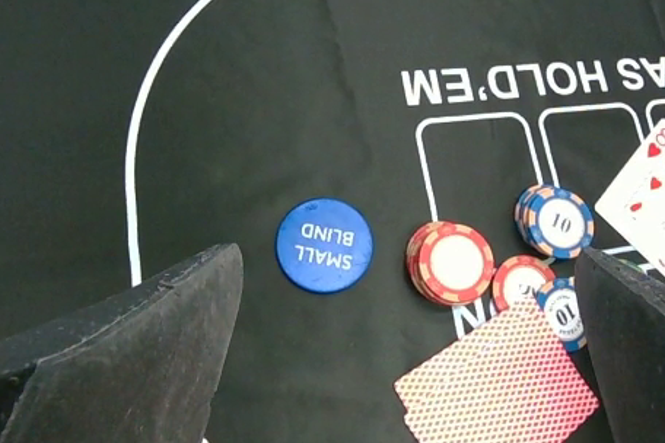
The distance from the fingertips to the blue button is fifteen centimetres.
